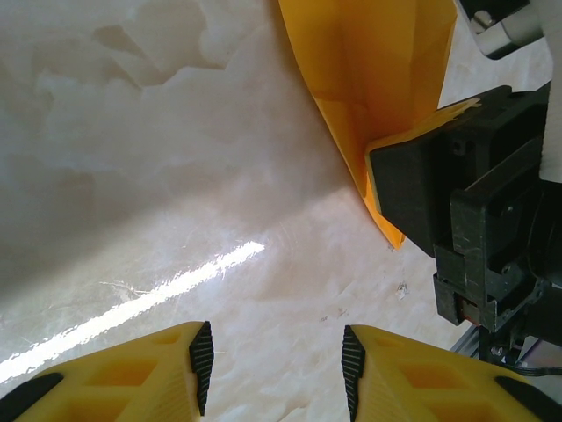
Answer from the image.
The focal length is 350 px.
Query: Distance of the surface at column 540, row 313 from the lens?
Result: Roughly 38.1 cm from the viewpoint.
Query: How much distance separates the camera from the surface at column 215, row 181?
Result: It's roughly 14.2 cm from the lens.
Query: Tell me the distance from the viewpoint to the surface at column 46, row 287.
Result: Depth: 11.1 cm.
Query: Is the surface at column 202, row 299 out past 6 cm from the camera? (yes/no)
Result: Yes
